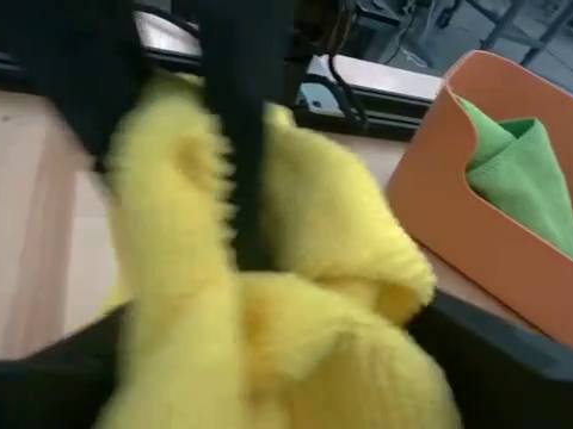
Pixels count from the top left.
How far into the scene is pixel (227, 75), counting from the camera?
6.2 centimetres
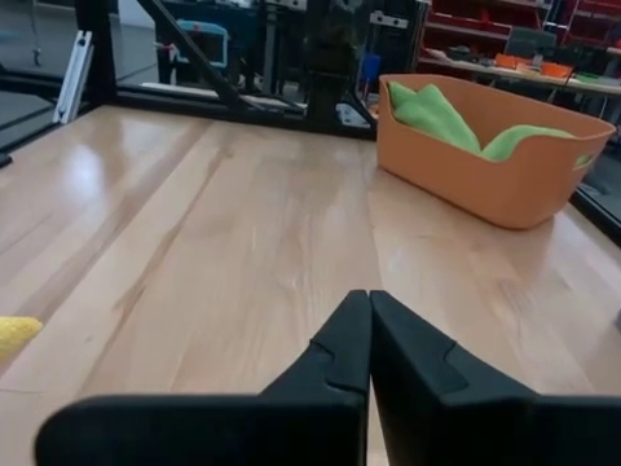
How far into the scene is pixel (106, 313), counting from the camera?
29.2 centimetres
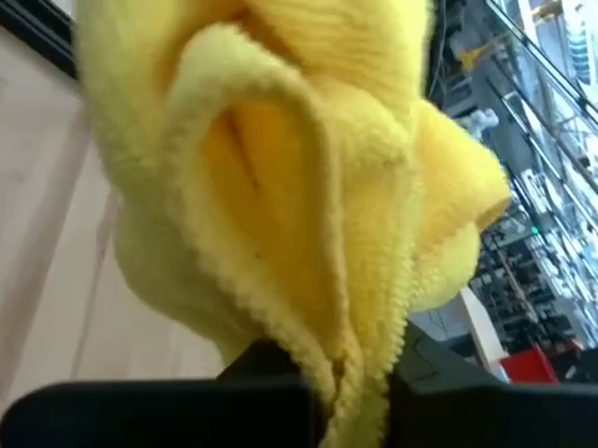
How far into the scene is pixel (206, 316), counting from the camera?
8.7 centimetres
